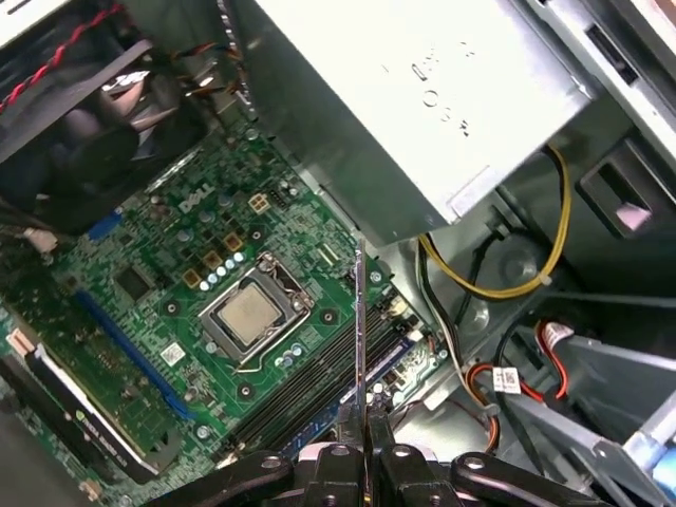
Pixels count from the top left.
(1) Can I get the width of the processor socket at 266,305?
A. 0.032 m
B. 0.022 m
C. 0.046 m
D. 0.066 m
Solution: D
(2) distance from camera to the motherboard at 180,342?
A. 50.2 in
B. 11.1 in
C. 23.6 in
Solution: B
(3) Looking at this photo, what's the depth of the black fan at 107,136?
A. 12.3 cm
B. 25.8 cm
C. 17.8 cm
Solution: C
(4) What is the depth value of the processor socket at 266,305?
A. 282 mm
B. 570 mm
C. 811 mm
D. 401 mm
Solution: A
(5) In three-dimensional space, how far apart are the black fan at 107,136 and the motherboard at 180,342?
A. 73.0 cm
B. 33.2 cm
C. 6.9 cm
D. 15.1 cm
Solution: D
